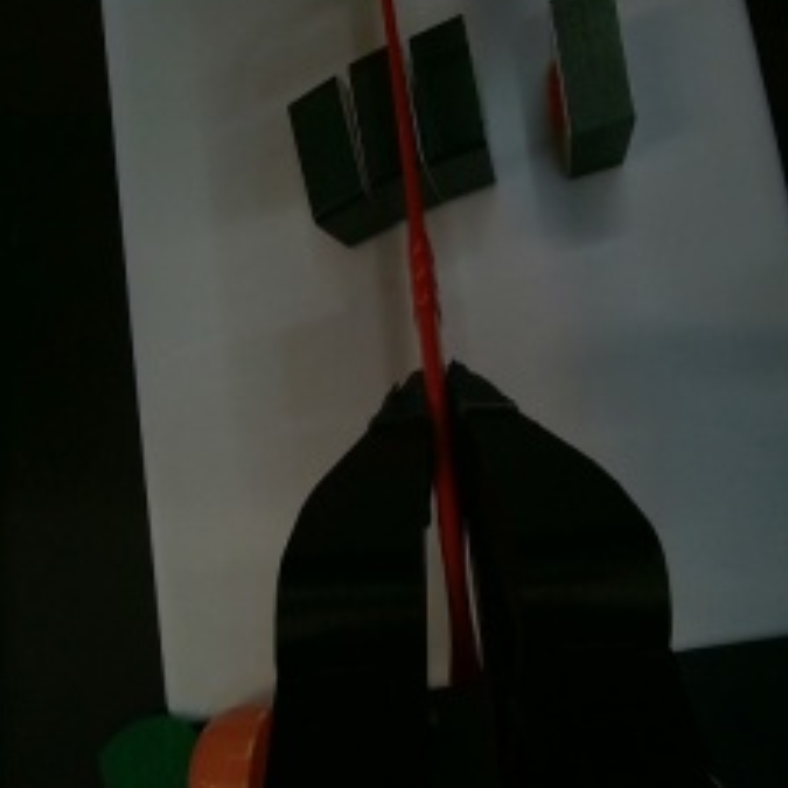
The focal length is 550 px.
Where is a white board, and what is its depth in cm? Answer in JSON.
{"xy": [653, 313], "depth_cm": 20.1}
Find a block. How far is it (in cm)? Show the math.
Position in the image: (593, 71)
Endpoints: (561, 82), (624, 74)
Span in pixels = sqrt((624 - 561)^2 + (82 - 74)^2) = 64 px
True span: about 1.9 cm
Distance = focal length * true span / span in pixels = 550 * 1.9 / 64 = 16.3 cm
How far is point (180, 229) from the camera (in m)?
0.25
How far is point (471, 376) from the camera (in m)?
0.13
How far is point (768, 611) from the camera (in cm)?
18.6
